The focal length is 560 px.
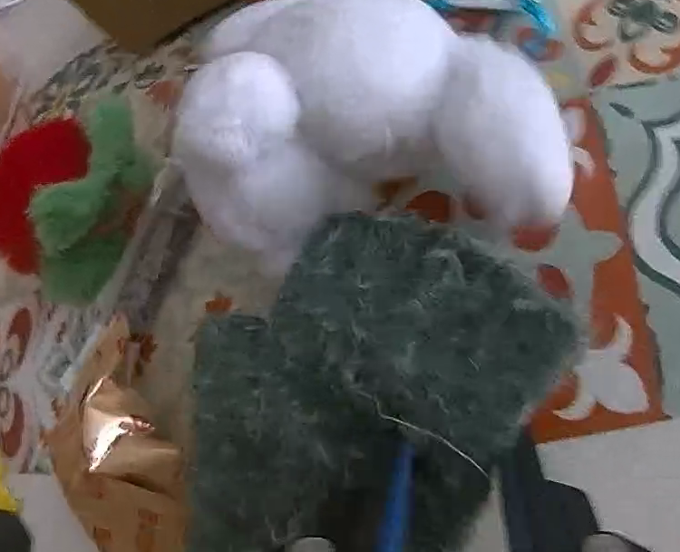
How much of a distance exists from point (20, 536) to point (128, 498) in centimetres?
4.9

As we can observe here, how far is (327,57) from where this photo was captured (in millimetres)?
132

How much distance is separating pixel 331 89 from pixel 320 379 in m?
0.069

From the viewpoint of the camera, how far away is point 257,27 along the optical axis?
0.153 metres

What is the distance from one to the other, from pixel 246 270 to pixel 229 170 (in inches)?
2.54

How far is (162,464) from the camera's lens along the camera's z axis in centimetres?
17.0

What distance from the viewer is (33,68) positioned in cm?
43.9

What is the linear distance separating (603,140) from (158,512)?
0.181m

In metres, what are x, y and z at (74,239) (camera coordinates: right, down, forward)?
(-0.111, -0.015, 0.213)

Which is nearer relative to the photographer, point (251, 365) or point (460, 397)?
point (460, 397)

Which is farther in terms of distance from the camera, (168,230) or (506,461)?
(168,230)

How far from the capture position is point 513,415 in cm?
10.6

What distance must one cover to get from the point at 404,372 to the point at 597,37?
12.9 centimetres

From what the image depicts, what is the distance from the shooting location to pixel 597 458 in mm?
121

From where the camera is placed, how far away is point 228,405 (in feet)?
0.463

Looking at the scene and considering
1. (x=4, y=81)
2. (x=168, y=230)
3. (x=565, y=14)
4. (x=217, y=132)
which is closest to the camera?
(x=217, y=132)

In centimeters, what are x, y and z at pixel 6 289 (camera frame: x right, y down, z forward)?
(-21.4, 0.6, 31.0)

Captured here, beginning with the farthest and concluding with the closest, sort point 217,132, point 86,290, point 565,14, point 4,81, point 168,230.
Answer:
point 4,81 > point 86,290 > point 168,230 > point 565,14 > point 217,132

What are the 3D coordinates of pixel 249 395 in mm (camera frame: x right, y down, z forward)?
(-24, 30, 139)

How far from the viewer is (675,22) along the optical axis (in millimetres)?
147

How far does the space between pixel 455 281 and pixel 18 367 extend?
0.262 metres

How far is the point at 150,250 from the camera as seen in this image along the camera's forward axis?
21.6cm

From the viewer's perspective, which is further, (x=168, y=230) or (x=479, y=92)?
(x=168, y=230)
